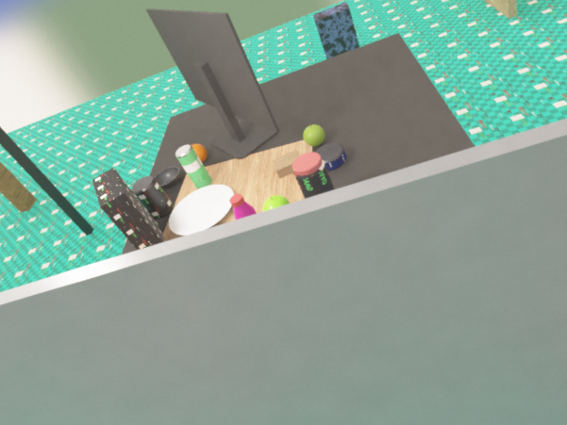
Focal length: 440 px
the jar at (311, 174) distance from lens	0.94 metres
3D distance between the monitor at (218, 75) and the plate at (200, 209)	0.39 metres
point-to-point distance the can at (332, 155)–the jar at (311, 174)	0.21 metres
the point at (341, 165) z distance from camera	1.14 metres
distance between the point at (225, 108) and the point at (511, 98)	2.00 metres
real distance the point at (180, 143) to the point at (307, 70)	0.55 metres
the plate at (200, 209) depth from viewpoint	1.23 metres
